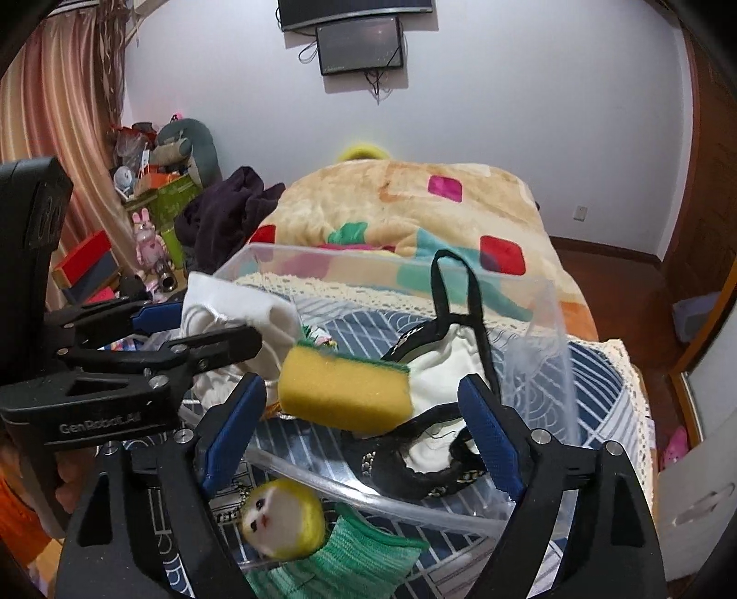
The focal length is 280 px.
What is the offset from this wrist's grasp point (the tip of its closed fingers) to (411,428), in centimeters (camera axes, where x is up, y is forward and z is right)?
(-2.9, 1.3, 2.6)

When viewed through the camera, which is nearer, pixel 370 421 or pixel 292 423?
pixel 370 421

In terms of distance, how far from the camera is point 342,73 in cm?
103.4

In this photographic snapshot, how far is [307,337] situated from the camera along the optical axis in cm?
22.0

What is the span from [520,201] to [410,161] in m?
0.865

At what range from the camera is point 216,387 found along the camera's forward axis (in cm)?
15.7

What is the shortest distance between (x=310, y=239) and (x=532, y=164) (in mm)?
1288

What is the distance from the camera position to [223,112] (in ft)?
3.996

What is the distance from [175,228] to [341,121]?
953mm

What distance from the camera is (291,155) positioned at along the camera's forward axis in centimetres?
137.8

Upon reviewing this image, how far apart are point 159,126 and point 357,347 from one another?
211.2 cm

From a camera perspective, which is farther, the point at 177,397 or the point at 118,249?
the point at 118,249

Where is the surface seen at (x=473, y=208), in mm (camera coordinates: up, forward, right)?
(218, 572, 250)

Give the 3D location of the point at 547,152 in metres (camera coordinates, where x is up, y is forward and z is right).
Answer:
(0.797, 1.074, 0.965)

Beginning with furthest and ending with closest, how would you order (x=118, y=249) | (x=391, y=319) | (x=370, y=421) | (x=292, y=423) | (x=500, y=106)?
1. (x=118, y=249)
2. (x=500, y=106)
3. (x=391, y=319)
4. (x=292, y=423)
5. (x=370, y=421)

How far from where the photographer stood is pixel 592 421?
0.143m

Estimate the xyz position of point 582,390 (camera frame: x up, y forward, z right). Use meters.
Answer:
(-0.065, 0.164, 0.172)

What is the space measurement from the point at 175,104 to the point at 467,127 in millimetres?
1737

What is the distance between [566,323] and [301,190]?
684 mm

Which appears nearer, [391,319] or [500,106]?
[391,319]

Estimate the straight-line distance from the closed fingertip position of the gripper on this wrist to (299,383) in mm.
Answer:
29

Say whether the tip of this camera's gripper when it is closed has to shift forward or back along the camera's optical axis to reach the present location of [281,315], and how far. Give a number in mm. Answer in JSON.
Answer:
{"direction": "forward", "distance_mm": 35}

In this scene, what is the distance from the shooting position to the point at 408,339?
193mm

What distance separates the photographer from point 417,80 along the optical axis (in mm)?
1008

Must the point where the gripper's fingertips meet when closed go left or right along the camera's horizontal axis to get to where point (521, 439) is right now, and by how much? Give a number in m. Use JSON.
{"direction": "right", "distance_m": 0.047}

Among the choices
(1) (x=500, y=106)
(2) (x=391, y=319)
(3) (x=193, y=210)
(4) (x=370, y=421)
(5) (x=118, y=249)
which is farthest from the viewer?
(5) (x=118, y=249)

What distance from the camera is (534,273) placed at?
0.413m
